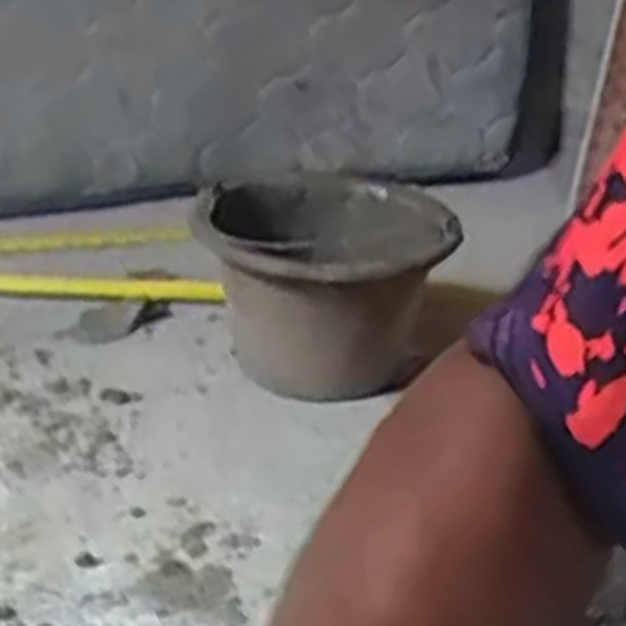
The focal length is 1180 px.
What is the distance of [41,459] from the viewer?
1.006 m

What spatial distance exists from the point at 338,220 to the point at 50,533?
49.1cm

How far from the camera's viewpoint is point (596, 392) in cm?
29.3

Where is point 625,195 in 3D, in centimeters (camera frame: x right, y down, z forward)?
(8.0, -3.0, 30.3)

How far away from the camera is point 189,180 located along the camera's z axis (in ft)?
5.460

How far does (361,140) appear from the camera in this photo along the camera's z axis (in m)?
1.730

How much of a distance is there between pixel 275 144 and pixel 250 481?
31.18 inches

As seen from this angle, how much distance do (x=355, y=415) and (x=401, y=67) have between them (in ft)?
2.519

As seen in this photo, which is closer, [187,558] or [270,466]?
[187,558]

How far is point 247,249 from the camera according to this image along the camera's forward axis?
3.270 feet

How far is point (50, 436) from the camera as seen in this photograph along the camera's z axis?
3.406ft

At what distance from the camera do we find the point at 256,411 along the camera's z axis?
108.7 cm

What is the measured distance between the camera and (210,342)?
121.4 cm

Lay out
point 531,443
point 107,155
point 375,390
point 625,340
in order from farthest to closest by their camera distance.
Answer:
1. point 107,155
2. point 375,390
3. point 531,443
4. point 625,340

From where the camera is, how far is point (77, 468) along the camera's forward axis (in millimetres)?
988

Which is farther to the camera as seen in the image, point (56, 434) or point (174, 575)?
point (56, 434)

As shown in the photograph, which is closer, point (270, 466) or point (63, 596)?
point (63, 596)

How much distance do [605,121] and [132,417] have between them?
94.3 centimetres

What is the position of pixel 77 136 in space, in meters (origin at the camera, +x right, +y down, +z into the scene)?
(-0.283, -0.211, 1.481)

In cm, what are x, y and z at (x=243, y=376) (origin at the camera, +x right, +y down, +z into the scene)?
(-6.6, 6.1, 113.2)

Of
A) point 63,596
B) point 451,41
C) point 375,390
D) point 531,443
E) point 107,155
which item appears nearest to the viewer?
point 531,443

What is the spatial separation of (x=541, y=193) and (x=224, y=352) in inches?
26.97

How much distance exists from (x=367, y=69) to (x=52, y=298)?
1.992 feet
